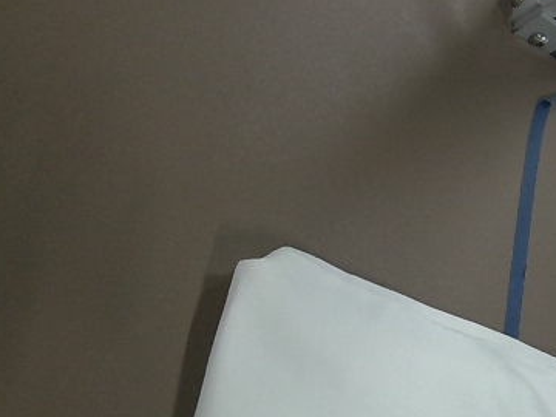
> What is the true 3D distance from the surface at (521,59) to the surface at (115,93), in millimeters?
230 millimeters
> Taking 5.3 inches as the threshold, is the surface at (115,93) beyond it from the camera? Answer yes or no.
yes
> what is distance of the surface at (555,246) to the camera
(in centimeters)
37.6 centimeters
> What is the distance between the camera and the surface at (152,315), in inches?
10.6 inches
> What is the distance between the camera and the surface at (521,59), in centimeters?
39.9 centimeters
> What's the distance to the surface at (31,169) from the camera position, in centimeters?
26.6 centimeters
